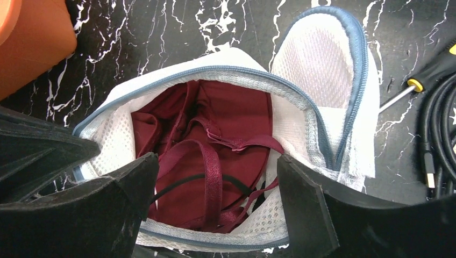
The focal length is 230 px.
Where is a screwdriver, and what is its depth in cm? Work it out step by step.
Location: (441, 67)
Edges: (415, 74), (428, 89)
Size in the image = √((428 - 415)² + (89 - 74)²) = 20 px
Physical size ≈ 1.7 cm
Distance from the camera = focal length × physical size / size in the image = 230 × 1.7 / 20 = 19.6 cm
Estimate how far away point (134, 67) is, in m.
0.299
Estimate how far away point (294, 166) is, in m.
0.114
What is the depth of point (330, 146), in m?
0.132
